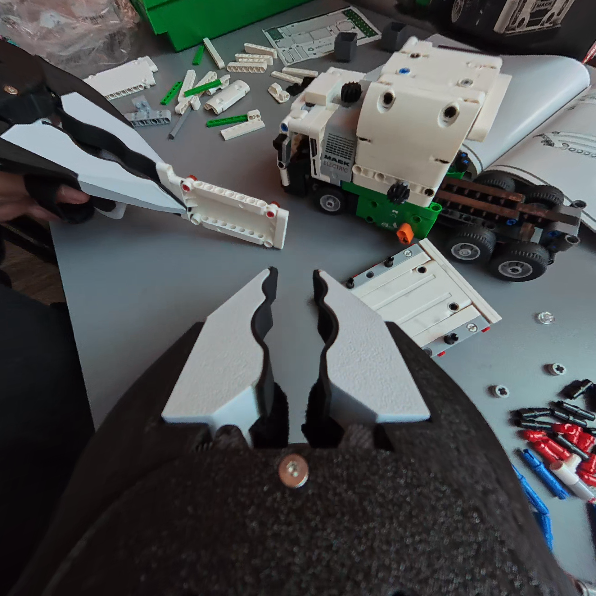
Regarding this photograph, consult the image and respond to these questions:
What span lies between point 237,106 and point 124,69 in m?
0.193

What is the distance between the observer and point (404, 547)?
4.0cm

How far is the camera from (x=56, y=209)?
0.184 metres

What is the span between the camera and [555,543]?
12.4 cm

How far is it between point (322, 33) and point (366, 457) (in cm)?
52.2

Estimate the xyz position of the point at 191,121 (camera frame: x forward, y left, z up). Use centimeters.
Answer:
(30.4, 12.9, 21.4)

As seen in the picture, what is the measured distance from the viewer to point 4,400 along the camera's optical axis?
0.150 meters

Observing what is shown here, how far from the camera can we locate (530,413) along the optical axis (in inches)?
5.67

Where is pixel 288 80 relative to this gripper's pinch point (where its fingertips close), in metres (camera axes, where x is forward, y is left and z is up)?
(0.167, 0.011, 0.262)

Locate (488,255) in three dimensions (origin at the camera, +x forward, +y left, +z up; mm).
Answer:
(173, -132, 30)

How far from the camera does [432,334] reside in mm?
160

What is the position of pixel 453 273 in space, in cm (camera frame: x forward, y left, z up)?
(17.2, -10.7, 1.7)

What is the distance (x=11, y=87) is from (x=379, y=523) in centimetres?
28.1

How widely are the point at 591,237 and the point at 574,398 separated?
0.131 metres

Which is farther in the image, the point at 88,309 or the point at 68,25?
the point at 68,25

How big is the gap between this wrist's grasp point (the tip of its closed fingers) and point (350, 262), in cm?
6.8

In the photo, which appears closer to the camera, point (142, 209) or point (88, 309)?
point (88, 309)

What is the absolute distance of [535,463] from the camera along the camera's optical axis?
0.134 metres

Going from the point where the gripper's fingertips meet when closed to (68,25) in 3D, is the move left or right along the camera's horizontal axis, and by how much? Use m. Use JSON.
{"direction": "left", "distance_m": 0.334}

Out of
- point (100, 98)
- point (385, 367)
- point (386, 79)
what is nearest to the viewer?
point (385, 367)

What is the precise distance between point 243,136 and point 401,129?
0.690ft

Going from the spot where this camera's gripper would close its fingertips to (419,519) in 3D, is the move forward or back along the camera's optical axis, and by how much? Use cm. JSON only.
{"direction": "back", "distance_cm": 10.9}

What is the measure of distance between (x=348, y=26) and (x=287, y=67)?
131mm

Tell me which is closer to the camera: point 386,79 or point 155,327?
point 386,79

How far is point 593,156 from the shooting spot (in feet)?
0.645

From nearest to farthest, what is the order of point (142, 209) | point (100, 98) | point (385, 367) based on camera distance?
point (385, 367) < point (100, 98) < point (142, 209)

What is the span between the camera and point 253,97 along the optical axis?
0.312 m
